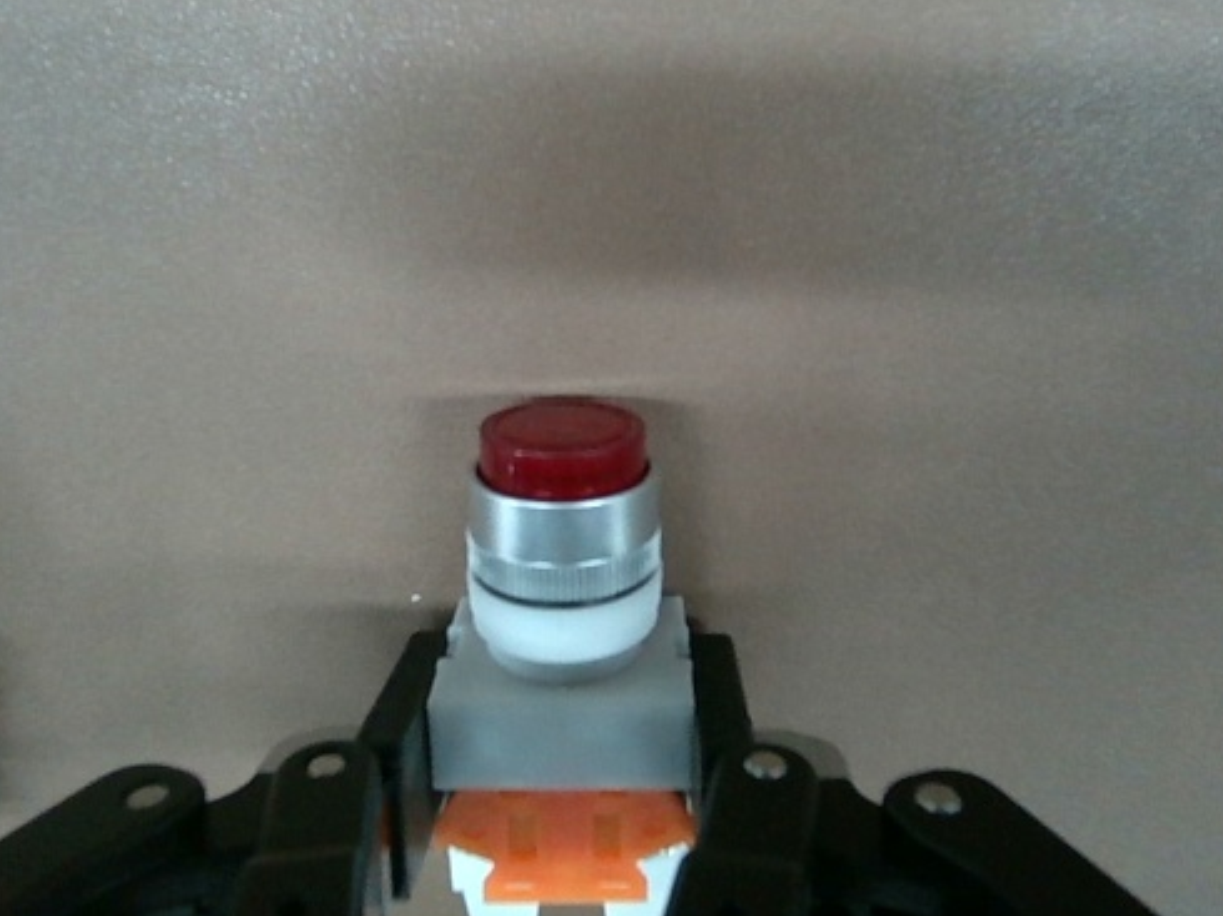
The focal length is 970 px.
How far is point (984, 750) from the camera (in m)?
0.167
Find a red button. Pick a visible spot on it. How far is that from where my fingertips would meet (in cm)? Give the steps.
Where the fingertips would meet: at (568, 723), depth: about 16.4 cm
Red button: at (557, 448), depth: about 12.8 cm
Forward = object depth - fingertip depth = 12.8 - 16.4 = -3.6 cm
Right of the fingertips: about 0.1 cm
Down from the fingertips: about -5.0 cm
Distance = sqrt(forward^2 + right^2 + down^2) = sqrt((-3.6)^2 + 0.1^2 + (-5.0)^2) = 6.2 cm
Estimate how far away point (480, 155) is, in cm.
13.9
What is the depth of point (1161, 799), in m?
0.171
